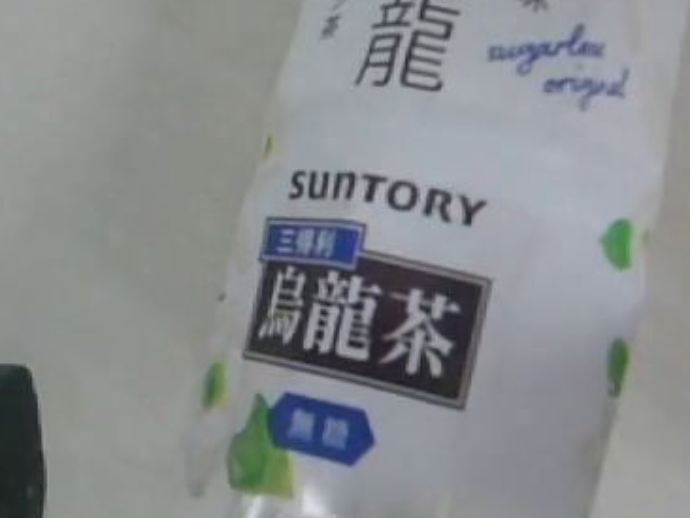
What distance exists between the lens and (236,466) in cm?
12.3

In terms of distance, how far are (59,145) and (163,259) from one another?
0.103 feet

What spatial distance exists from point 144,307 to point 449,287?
0.085 metres

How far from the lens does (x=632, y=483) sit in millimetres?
176

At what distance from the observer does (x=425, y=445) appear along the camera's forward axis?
11.5cm

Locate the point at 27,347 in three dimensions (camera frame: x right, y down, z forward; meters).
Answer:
(-0.060, 0.016, 0.185)

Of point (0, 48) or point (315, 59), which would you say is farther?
point (0, 48)

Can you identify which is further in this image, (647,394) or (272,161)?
(647,394)

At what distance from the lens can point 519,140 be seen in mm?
120

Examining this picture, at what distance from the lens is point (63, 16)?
0.631 feet

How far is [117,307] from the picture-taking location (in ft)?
0.605

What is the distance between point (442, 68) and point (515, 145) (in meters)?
0.014

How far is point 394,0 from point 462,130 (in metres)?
0.022

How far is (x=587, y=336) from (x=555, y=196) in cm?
1.9

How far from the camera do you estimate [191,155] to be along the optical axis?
0.615 ft

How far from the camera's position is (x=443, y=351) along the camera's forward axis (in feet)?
0.382

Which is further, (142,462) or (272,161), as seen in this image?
(142,462)

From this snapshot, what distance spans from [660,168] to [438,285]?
1.72 inches

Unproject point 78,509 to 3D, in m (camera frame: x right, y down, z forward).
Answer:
(-0.049, 0.046, 0.181)

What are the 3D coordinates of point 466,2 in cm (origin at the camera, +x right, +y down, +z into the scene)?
(1.6, -3.5, 12.3)

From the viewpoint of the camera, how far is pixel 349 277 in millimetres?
120
